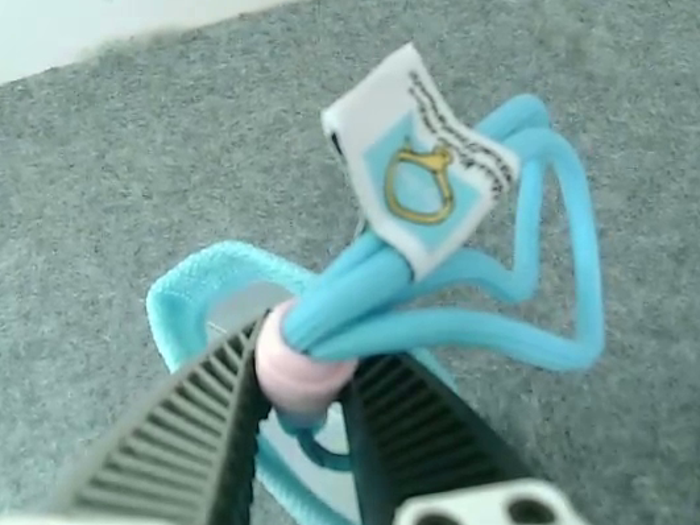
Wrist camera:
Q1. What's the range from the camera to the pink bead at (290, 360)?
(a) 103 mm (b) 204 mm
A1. a

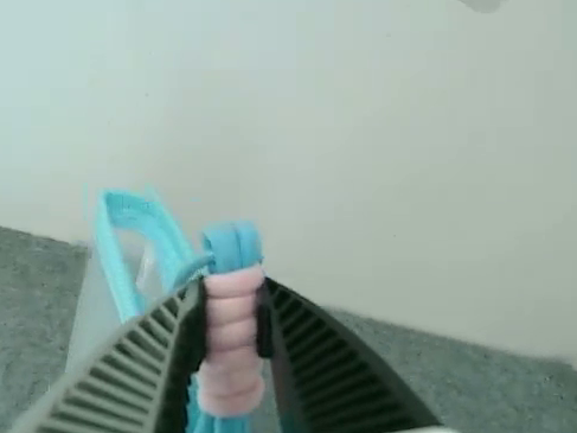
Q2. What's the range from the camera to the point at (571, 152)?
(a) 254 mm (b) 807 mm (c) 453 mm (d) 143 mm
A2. c

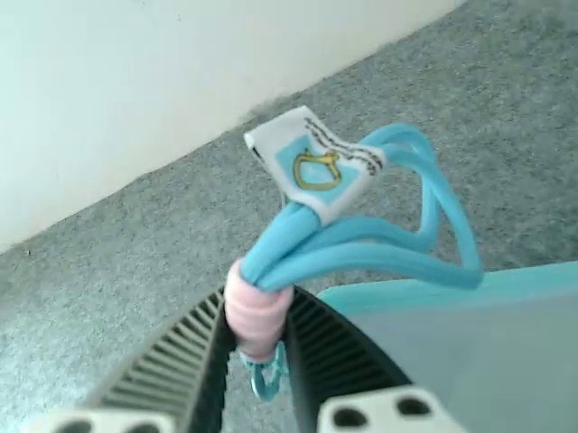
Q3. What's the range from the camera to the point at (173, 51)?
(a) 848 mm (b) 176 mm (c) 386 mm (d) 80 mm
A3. c

